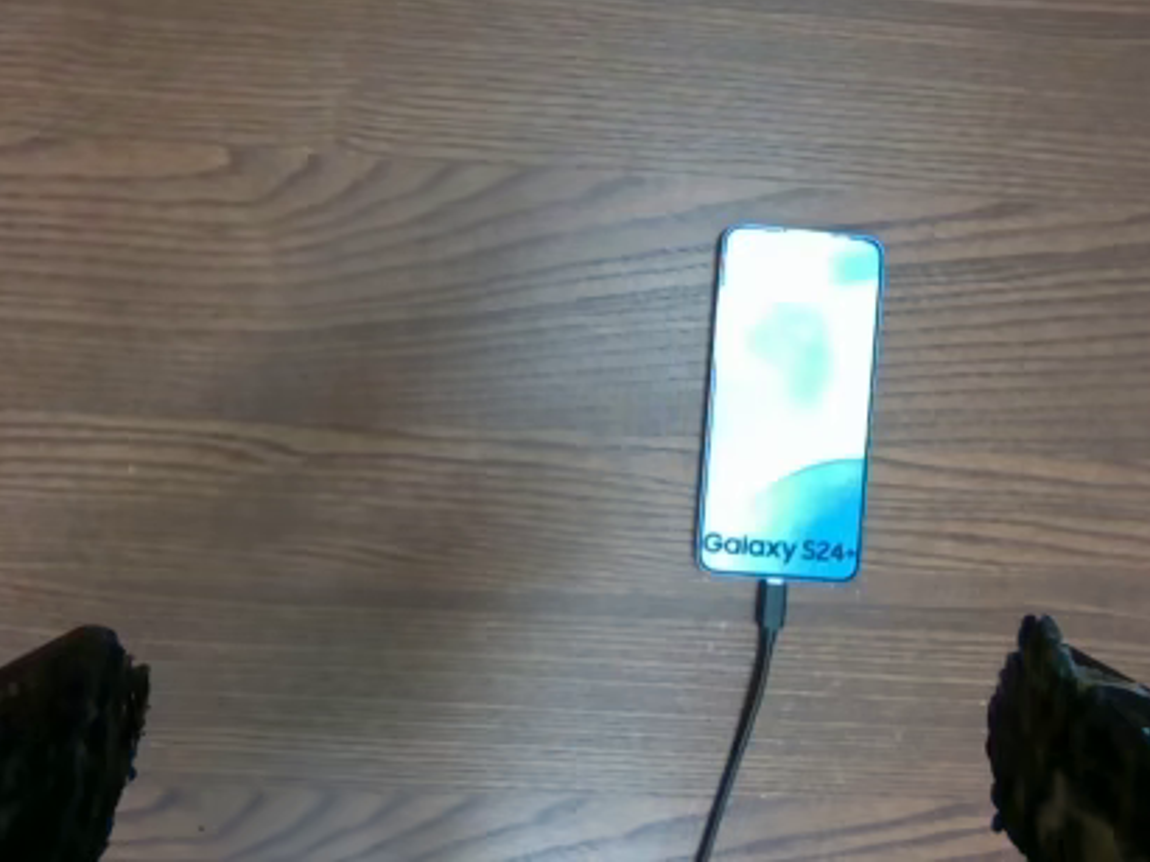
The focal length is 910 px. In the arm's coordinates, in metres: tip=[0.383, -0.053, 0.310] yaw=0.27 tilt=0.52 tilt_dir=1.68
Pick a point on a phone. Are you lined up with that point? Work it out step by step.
Phone: pixel (796, 298)
Where the gripper would land: (511, 470)
Gap right in the image ≈ 0.127 m
Gap up in the image ≈ 0.080 m
Image right, in the arm's axes = (cos(yaw), sin(yaw)) = (cos(0.27), sin(0.27)) = (0.964, 0.267)
Image up, in the arm's axes = (-sin(yaw), cos(yaw)) = (-0.267, 0.964)
Move = gap right * image right + gap up * image up = 0.127 * (0.964, 0.267) + 0.080 * (-0.267, 0.964) = (0.101, 0.111) m
Goal = tip + move = (0.383, -0.053) + (0.101, 0.111) = (0.484, 0.058) m
Distance to move = sqrt(0.101^2 + 0.111^2) = 0.150 m
Lined up (within 0.02 m)? 0.150 >= 0.02, so no
